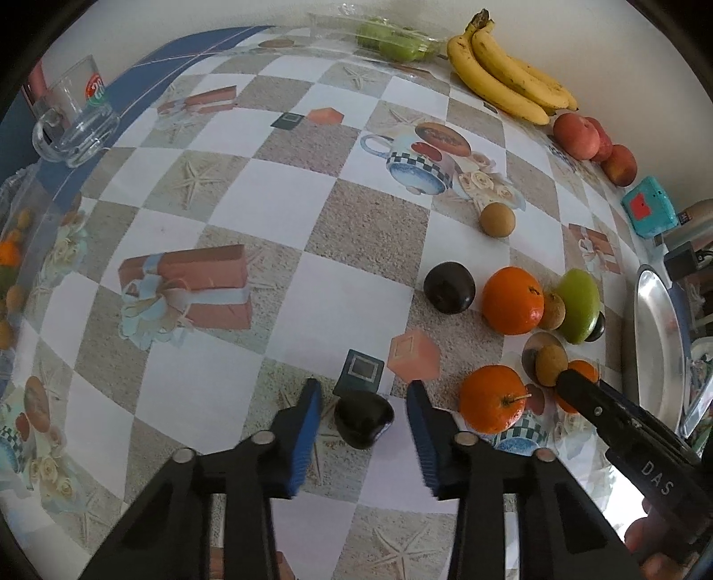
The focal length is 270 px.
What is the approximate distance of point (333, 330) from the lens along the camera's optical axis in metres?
0.141

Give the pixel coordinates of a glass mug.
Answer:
(76, 121)

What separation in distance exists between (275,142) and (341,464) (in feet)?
0.714

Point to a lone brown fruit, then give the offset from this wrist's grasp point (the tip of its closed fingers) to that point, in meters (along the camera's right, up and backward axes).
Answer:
(498, 219), offset (0.093, 0.099, -0.031)

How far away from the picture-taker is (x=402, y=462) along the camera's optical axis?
0.128m

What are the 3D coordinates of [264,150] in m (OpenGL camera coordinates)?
(-0.072, 0.121, -0.167)

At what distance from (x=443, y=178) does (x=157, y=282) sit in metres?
0.211

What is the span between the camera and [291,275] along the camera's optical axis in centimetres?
14.6

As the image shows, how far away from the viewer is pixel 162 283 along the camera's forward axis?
131 mm

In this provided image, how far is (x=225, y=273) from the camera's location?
13.9cm

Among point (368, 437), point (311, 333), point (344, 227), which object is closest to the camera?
point (368, 437)

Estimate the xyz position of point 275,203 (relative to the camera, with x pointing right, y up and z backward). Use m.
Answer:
(-0.054, 0.070, -0.157)

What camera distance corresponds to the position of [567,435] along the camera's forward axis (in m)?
0.147

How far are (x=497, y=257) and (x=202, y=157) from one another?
233mm

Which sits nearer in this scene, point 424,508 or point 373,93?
point 424,508

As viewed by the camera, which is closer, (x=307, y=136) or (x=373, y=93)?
(x=307, y=136)

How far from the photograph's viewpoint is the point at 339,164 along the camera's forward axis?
17.3cm

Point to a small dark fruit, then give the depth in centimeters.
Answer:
(363, 417), 11.4 centimeters

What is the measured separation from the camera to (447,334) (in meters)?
0.152

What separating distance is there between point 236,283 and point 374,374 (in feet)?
0.293
